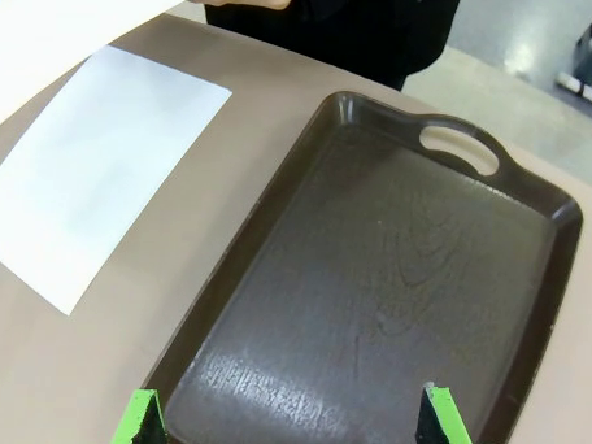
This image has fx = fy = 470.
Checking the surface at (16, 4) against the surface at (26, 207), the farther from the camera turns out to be the surface at (26, 207).
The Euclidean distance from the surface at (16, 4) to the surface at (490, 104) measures 65.5 inches.
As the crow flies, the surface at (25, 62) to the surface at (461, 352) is 17.4 inches.
